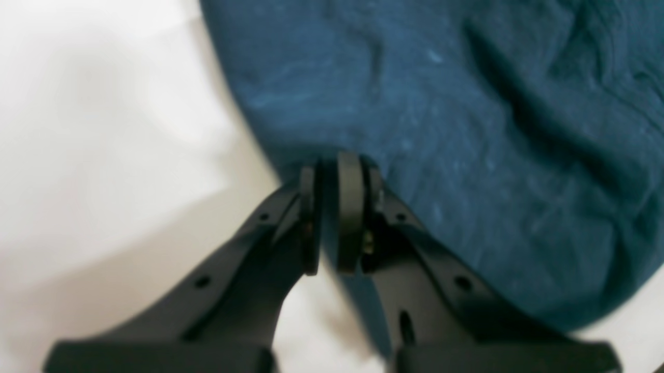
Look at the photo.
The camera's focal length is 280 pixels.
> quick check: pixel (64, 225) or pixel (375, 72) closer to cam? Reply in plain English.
Pretty sure it's pixel (375, 72).
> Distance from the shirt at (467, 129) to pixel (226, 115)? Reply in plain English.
Around 0.115 m, point to point.
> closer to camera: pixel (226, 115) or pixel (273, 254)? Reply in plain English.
Pixel (273, 254) is closer.
